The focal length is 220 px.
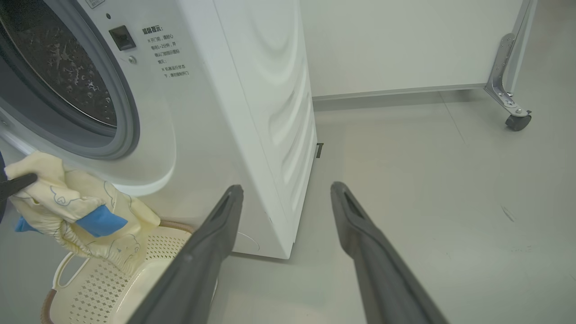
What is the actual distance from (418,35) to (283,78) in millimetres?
539

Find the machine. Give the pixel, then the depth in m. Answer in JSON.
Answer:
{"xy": [252, 89], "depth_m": 0.298}

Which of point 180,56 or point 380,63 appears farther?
point 380,63

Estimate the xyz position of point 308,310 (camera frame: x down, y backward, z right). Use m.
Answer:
(0.291, -0.422, 0.038)

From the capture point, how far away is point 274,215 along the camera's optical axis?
1.282 feet

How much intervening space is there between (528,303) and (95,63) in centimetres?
75.2

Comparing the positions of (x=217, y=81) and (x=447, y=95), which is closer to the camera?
(x=217, y=81)

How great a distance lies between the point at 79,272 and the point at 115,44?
49.7 centimetres

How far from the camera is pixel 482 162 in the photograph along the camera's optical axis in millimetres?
595

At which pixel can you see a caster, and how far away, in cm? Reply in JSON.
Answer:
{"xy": [518, 121], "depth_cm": 62.6}

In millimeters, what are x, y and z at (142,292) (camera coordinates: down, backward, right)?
(312, -503, -344)

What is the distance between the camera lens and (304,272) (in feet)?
1.56

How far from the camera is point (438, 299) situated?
15.43 inches

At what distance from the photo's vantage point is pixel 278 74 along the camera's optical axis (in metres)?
0.39

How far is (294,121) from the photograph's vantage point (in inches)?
19.31

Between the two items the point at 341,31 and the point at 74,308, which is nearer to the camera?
the point at 74,308

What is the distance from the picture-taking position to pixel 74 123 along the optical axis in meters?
0.42

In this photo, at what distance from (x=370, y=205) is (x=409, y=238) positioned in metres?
0.12

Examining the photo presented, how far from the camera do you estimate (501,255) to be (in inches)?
16.60
